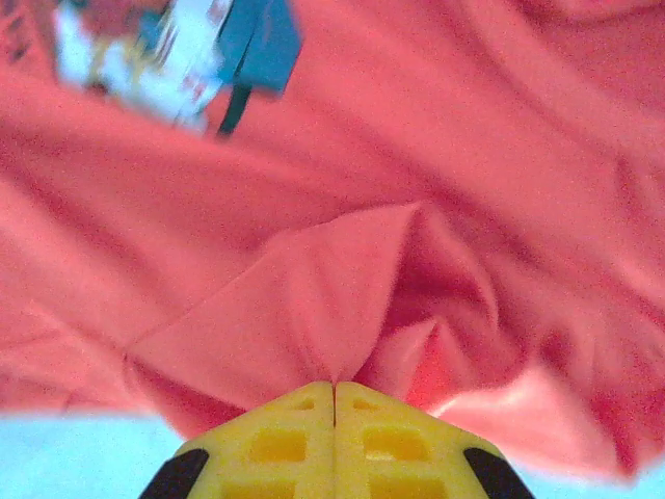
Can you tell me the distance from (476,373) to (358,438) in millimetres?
77

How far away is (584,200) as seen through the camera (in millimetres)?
126

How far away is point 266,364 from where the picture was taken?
0.137 metres

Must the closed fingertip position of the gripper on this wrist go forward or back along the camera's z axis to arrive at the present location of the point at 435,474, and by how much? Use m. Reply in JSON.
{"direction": "back", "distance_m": 0.035}

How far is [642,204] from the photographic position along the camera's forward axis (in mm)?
124

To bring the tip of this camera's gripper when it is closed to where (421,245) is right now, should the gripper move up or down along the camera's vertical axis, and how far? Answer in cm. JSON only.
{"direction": "up", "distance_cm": 3.7}

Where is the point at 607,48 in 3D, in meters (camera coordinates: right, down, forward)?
(0.080, -0.058, 0.116)

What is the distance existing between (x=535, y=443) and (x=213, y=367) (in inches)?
4.59

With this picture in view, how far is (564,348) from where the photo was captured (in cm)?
13.4

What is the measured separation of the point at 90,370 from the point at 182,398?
40 mm

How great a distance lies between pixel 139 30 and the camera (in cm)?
12.0

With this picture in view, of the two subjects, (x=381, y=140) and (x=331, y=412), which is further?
(x=381, y=140)

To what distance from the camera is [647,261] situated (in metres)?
0.127

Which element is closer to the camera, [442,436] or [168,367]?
[442,436]

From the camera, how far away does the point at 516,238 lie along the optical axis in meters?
0.131

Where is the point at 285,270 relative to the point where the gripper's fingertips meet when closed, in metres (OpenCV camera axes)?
(-0.015, -0.029, 0.041)

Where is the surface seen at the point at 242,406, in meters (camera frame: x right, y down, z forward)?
(-0.030, 0.054, 0.142)

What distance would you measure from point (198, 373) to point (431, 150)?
10.9 cm

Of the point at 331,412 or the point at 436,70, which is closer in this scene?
the point at 331,412

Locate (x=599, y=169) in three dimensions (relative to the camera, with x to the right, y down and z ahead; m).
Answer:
(0.083, -0.025, 0.124)

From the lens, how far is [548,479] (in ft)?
0.492

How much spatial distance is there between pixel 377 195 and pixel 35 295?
0.126 metres

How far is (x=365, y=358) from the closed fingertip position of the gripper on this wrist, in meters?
0.032

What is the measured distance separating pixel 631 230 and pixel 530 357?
0.166 ft

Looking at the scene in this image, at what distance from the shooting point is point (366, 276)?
0.127m
